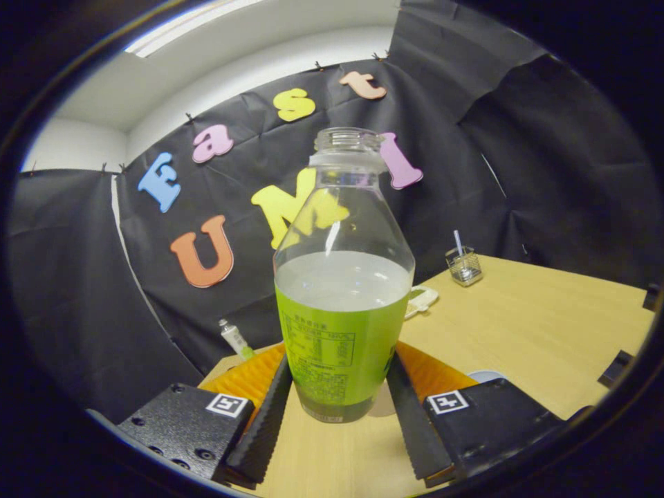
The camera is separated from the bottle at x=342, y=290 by 8cm.
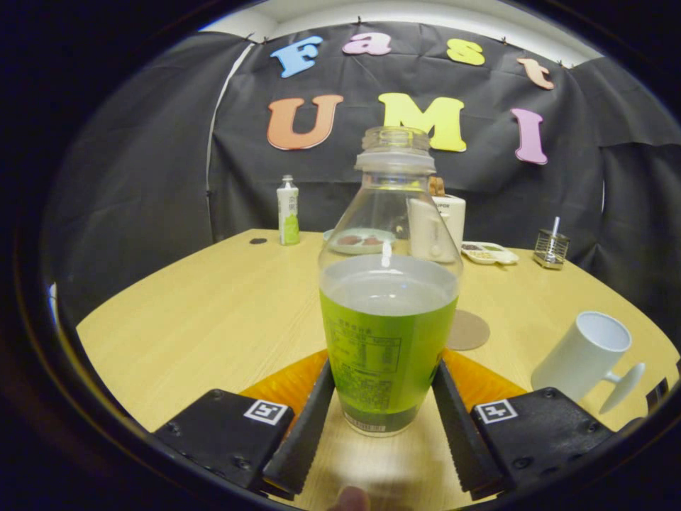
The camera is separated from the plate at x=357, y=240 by 8cm.
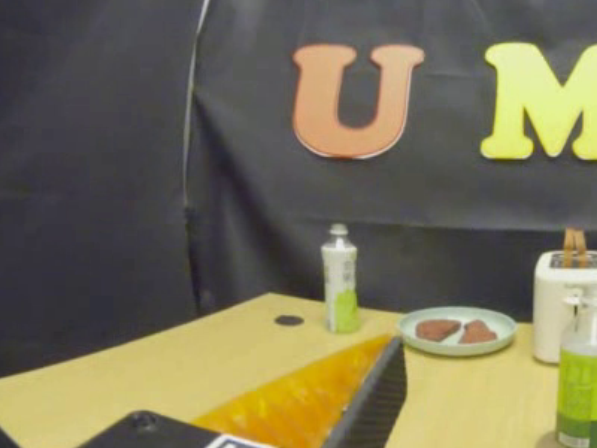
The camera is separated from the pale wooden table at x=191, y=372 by 59cm.
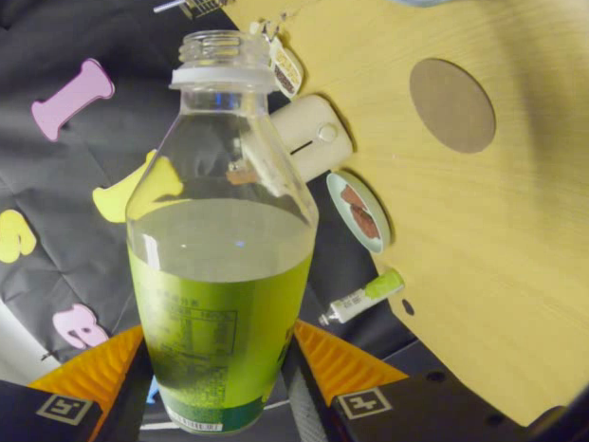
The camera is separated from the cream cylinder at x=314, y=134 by 42cm.
